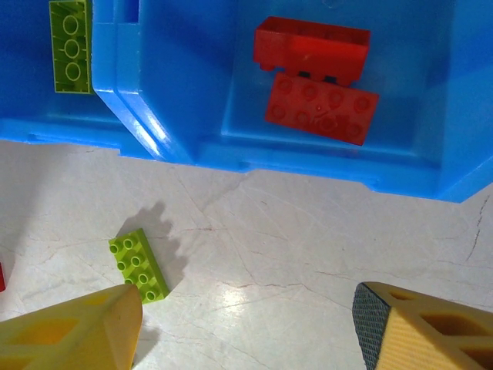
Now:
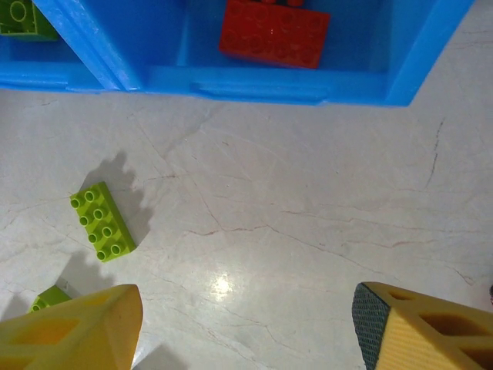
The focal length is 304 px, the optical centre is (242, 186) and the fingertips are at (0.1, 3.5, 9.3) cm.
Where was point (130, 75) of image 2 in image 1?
[181, 154]
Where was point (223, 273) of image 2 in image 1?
[254, 325]
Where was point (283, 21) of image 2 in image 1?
[330, 98]
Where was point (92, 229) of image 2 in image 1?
[128, 273]
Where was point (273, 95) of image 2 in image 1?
[319, 172]
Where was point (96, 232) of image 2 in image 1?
[132, 277]
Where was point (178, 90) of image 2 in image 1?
[226, 166]
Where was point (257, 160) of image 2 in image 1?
[295, 221]
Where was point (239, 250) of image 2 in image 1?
[272, 304]
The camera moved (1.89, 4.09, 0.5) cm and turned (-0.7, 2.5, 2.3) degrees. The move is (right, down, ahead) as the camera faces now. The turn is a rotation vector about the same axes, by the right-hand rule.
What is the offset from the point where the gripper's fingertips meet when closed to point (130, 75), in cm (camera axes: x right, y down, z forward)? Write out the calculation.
In image 1: (181, 154)
Lens distortion: small
Corrected for the turn = (181, 154) rotated by (0.7, -2.5, -2.3) degrees = (166, 153)
Shift in y = 153 - 75 = 78 px
Pixels from centre = 153 - 186 = -33 px
Depth = (focal length * move down - pixels from centre * move ahead) / shift = (304 * 4.09 - (-33) * 0.5) / 78 = (1243.36 - (-16.5)) / 78 = 1259.86 / 78 = 16.2 cm
Right of the camera = (x - centre x) * depth / focal length = (130 - 242) * 16.2 / 304 = -6.0 cm
Down from the camera = (y - centre y) * depth / focal length = (75 - 186) * 16.2 / 304 = -5.9 cm
From the fingertips = (right, down, depth) - fingertips = (-6.0, -5.9, 16.2) - (0.1, 3.5, 9.3) = (-6.1, -9.4, 6.9) cm
If I closed now, would that point be between the fingertips? no
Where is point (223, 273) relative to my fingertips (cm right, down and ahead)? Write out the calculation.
In image 1: (254, 325)
Lens distortion: small
Corrected for the turn = (254, 325) rotated by (0.7, -2.5, -2.3) degrees = (246, 320)
Shift in y = 320 - 273 = 47 px
Pixels from centre = 320 - 186 = 134 px
Depth = (focal length * move down - pixels from centre * move ahead) / shift = (304 * 4.09 - 134 * 0.5) / 47 = (1243.36 - 67) / 47 = 1176.36 / 47 = 25.0 cm
Right of the camera = (x - centre x) * depth / focal length = (223 - 242) * 25.0 / 304 = -1.6 cm
Down from the camera = (y - centre y) * depth / focal length = (273 - 186) * 25.0 / 304 = 7.2 cm
From the fingertips = (right, down, depth) - fingertips = (-1.6, 7.2, 25.0) - (0.1, 3.5, 9.3) = (-1.7, 3.7, 15.7) cm
If I closed now, would that point be between the fingertips? no
